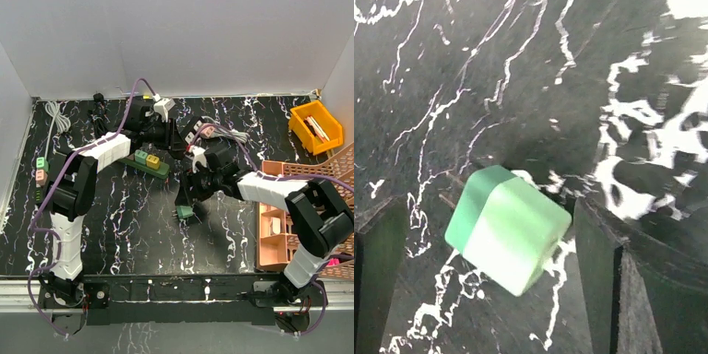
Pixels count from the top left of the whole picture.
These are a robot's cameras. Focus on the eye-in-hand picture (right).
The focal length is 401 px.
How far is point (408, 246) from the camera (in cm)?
23.8
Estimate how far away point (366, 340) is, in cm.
10.6
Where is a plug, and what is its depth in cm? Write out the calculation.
Pixel: (512, 229)
Endpoints: (467, 260), (526, 182)
Span in pixels = √((526 - 467)² + (260 - 182)²) = 98 px
Physical span ≈ 4.4 cm
Depth = focal length × physical span / span in pixels = 401 × 4.4 / 98 = 18.0 cm
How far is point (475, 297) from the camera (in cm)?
21.8
